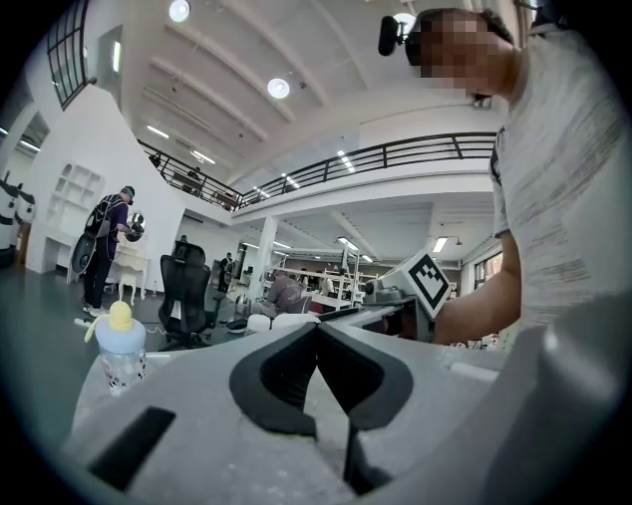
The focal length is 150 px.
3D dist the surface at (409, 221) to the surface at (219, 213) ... 5.6 m
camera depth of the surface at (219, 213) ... 4.5 m
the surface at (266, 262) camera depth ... 3.5 m
